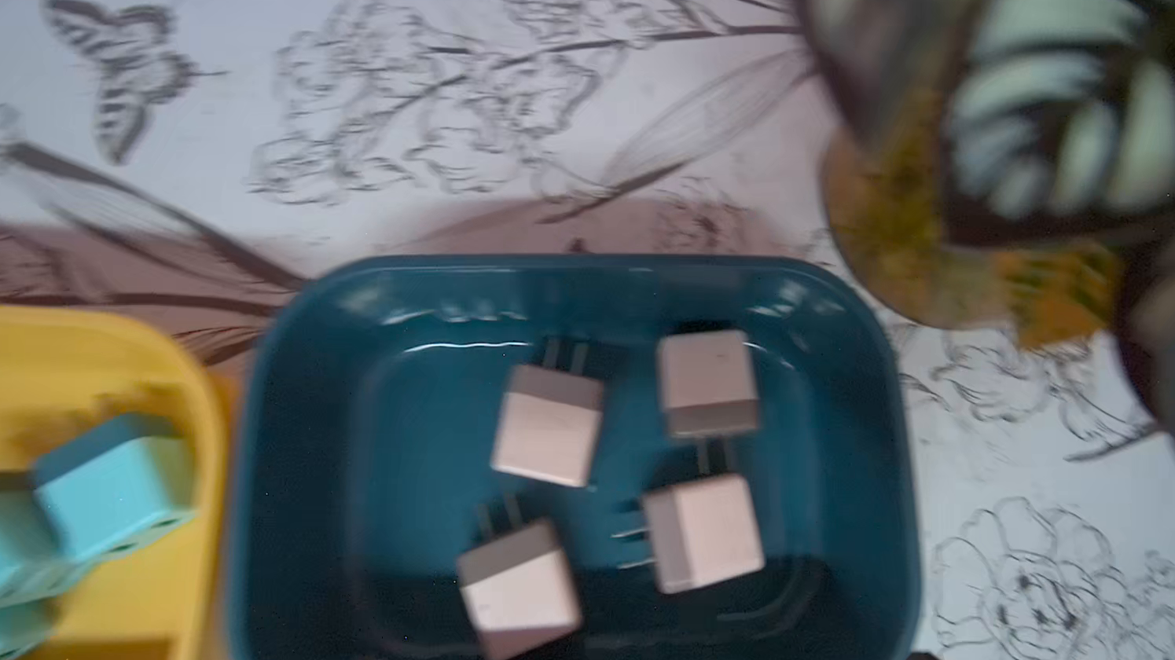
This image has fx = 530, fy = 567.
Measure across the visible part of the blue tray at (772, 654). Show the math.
Real size ≈ 24.6 cm
Edge pixels: (230, 511), (913, 505)
Apparent size = √((913 - 230)² + (511 - 505)²) = 683 px
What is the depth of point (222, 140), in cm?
27.2
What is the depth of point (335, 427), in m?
0.240
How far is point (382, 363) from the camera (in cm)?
25.5
